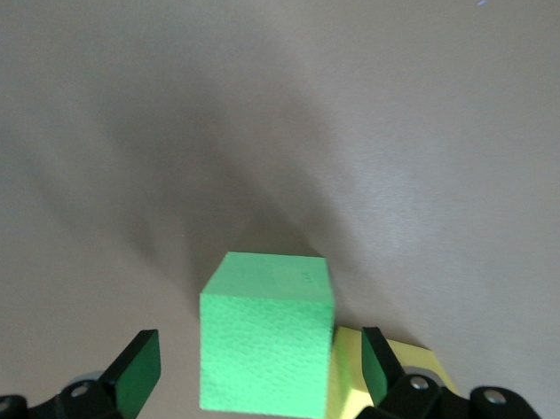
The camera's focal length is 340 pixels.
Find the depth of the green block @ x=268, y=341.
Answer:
0.158 m
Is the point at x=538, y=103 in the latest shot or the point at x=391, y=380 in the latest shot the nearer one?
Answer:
The point at x=391, y=380 in the latest shot
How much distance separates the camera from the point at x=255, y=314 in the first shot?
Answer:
0.156 m
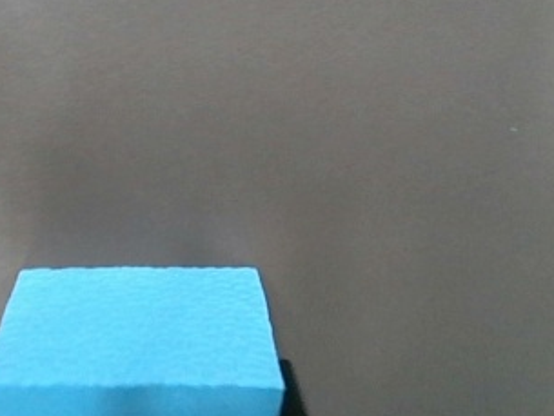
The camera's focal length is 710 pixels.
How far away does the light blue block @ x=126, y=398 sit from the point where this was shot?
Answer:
0.130 m
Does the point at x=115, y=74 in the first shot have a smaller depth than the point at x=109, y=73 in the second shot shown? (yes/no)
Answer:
No
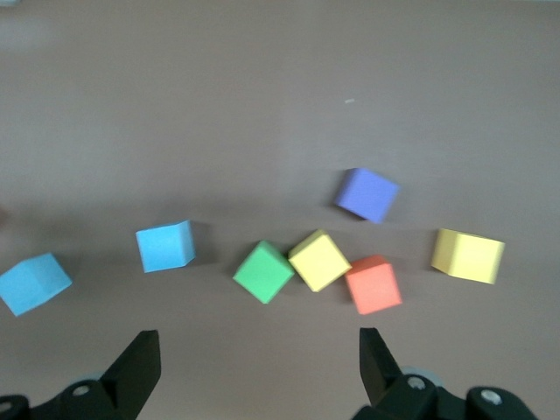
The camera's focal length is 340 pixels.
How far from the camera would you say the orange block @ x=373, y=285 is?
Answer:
0.487 m
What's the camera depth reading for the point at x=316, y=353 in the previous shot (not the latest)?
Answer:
0.194 m
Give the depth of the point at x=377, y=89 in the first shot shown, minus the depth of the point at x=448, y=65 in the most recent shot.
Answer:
-0.320 m
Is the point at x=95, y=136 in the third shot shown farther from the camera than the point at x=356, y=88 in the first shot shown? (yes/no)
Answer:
Yes
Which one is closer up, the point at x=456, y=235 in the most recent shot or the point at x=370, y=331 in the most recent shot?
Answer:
The point at x=370, y=331 in the most recent shot
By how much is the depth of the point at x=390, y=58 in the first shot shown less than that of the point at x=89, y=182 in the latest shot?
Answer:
0.349 m
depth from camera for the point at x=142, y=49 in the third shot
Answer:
0.515 m
